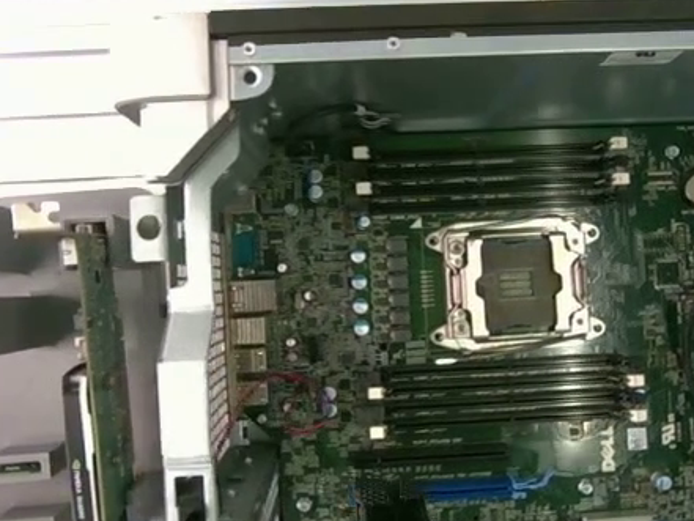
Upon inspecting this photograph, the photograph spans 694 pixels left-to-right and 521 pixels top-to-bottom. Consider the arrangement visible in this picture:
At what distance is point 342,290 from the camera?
36.2 cm

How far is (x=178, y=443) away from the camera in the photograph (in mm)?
209

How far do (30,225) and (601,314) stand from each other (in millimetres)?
303

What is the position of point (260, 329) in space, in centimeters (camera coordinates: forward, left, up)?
(33.4, 4.6, -3.7)

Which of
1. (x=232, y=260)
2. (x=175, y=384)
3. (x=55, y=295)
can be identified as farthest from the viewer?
(x=55, y=295)

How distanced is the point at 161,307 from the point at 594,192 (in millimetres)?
267

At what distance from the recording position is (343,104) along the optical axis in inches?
11.72

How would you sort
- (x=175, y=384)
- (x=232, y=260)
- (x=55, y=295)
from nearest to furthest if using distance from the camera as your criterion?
1. (x=175, y=384)
2. (x=232, y=260)
3. (x=55, y=295)

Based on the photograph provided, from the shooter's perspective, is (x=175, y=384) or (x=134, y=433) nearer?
(x=175, y=384)

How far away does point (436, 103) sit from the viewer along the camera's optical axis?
1.001 ft

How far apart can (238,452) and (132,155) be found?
19.1 centimetres

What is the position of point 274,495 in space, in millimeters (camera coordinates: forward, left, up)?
(329, 39, -125)

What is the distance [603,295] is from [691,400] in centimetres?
8.2

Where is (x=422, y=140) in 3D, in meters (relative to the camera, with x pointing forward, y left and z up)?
(0.362, -0.044, 0.070)

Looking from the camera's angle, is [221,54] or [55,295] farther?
[55,295]

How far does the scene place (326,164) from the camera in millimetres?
365

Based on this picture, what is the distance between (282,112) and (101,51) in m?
0.161

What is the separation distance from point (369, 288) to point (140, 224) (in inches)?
6.32

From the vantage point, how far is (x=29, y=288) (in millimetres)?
370

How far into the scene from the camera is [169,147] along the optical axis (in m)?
0.217

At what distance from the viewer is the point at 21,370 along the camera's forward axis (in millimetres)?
367

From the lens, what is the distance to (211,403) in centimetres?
21.6
